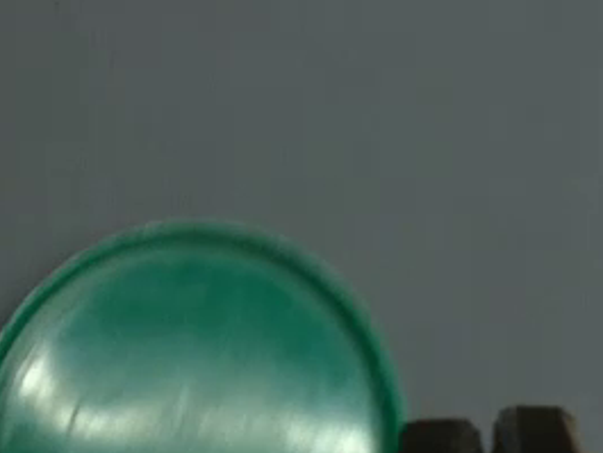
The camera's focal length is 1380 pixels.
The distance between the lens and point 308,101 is 31 cm.
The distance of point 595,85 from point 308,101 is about 7 cm.
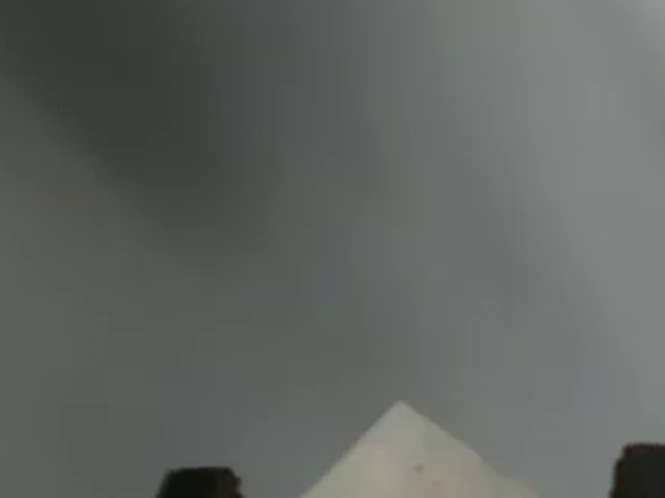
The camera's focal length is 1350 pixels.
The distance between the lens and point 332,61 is 17 cm.
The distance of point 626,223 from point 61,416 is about 8 cm.
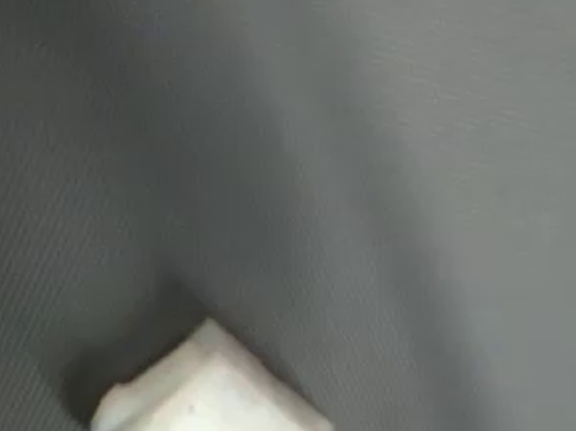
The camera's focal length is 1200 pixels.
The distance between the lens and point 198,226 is 15 cm.
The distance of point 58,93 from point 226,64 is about 2 cm.
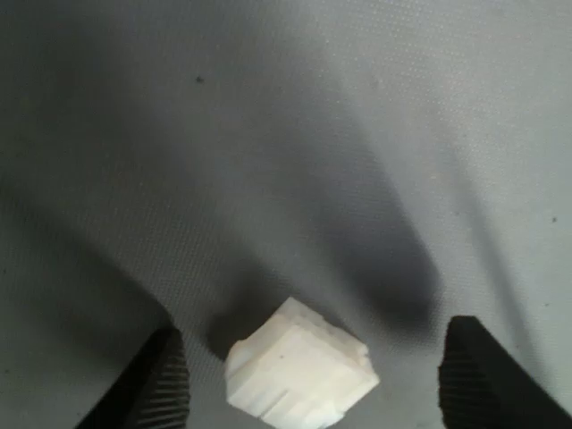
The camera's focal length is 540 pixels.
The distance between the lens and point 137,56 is 9 cm.
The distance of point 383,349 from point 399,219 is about 3 cm.
